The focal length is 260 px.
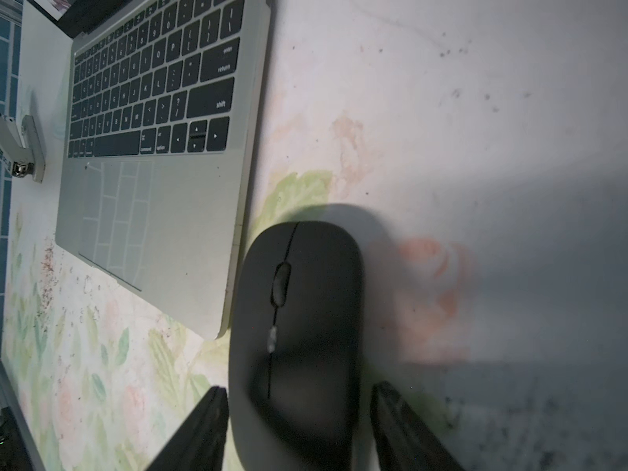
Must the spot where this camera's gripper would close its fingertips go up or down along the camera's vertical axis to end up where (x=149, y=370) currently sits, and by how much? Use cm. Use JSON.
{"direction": "down", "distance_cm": 4.0}

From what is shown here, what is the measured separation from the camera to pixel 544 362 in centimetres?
7.5

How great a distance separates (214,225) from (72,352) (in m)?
0.285

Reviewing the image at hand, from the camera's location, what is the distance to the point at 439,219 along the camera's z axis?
0.295ft

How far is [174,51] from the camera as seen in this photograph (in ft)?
0.558

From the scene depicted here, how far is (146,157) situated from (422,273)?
0.196 meters

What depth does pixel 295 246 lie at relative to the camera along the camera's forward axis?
0.102 meters

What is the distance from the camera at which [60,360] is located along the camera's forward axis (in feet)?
0.954

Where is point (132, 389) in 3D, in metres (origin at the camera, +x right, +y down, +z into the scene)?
(-0.145, 0.114, 0.196)

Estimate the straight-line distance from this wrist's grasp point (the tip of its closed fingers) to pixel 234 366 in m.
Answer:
0.028

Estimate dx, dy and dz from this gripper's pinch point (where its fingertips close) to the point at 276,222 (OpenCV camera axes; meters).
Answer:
(-0.011, -0.059, 0.031)

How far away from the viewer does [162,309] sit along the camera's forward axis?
0.164 meters

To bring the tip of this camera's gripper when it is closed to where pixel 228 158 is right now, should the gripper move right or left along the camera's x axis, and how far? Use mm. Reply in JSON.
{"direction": "left", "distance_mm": 38}

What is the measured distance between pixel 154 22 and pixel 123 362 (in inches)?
9.80

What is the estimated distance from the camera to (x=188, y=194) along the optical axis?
155 millimetres

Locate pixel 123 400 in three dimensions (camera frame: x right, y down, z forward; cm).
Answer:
(-15.8, 12.8, 20.3)

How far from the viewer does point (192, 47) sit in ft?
0.522

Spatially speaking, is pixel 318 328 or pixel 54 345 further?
pixel 54 345

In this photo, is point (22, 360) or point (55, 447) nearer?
point (55, 447)

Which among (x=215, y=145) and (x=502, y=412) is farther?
(x=215, y=145)

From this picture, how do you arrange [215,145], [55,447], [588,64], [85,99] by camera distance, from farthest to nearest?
[55,447] > [85,99] > [215,145] > [588,64]

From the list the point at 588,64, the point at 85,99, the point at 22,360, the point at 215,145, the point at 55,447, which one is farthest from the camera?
the point at 22,360

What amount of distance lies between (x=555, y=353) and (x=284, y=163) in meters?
0.110

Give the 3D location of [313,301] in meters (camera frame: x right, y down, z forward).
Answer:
(0.000, 0.022, 0.093)

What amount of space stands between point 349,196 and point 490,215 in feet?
0.150

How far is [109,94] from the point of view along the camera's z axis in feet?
0.743

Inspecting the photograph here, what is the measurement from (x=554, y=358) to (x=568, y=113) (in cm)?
6.0
